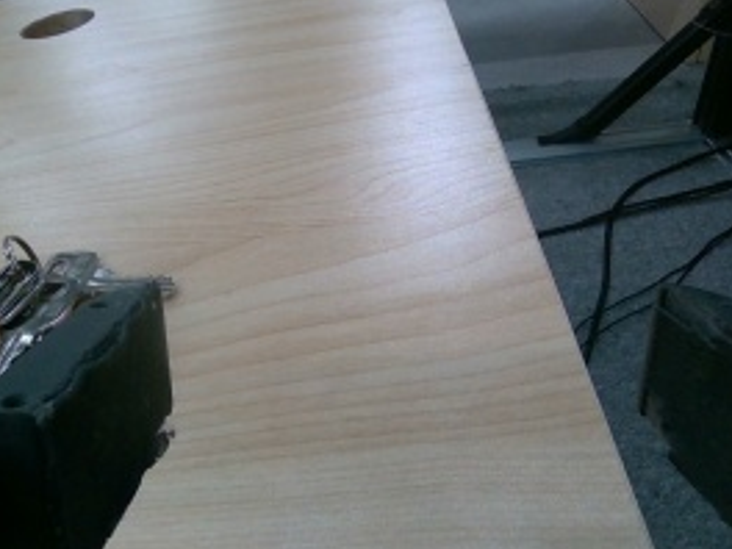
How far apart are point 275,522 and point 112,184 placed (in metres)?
0.16

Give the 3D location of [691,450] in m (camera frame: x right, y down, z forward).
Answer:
(0.044, 0.024, 0.081)

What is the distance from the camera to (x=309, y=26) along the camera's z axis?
0.33 metres

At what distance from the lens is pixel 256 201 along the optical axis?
0.703 ft

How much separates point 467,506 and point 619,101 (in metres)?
1.29

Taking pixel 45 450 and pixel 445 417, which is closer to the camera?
pixel 45 450

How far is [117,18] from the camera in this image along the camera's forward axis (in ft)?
1.27

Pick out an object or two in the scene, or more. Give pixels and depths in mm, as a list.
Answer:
- keys (1, 314): 178 mm

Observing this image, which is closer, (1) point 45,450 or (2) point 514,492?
(1) point 45,450

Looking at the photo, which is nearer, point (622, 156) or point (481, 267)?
point (481, 267)

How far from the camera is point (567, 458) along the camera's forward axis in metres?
0.13

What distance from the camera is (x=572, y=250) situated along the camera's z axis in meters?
1.08

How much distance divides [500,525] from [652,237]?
1081 millimetres

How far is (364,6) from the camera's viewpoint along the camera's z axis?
342mm

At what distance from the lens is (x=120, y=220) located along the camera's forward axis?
21.7 cm

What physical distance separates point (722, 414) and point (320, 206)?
0.15 m

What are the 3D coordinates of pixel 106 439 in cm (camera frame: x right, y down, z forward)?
(-3.2, 2.0, 7.3)

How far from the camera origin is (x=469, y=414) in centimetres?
14.0
